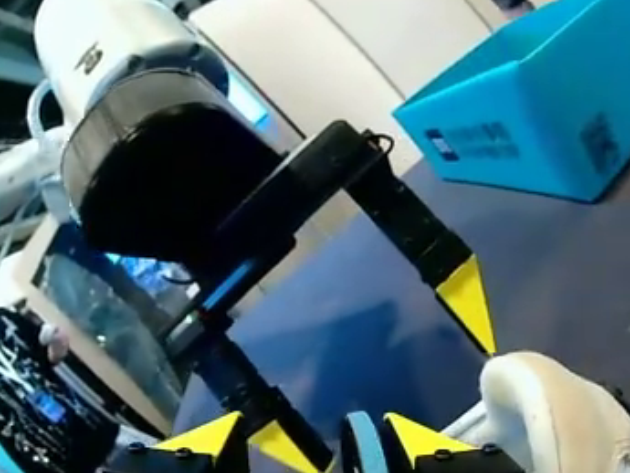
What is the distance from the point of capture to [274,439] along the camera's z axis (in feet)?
0.488

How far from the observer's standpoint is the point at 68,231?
2.076 m

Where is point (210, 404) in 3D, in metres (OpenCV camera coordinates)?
(-0.169, 0.268, 0.561)

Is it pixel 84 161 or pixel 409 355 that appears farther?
pixel 409 355

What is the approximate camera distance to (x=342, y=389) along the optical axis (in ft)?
1.165

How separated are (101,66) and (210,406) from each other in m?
0.536

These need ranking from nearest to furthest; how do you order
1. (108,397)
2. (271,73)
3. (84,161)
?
1. (84,161)
2. (271,73)
3. (108,397)

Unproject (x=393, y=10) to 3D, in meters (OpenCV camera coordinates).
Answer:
(0.457, -1.355, 1.968)

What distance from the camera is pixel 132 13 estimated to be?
180mm

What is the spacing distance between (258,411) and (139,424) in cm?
275.8

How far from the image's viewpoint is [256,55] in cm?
178.9

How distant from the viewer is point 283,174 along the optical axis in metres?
0.152

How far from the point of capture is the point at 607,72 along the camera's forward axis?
0.254 m

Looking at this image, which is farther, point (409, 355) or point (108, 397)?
point (108, 397)

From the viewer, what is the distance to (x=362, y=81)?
2.000 m

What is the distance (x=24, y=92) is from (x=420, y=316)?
5.572 m

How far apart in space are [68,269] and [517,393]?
2.641 m

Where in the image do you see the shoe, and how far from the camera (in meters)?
(565, 441), 0.064 meters
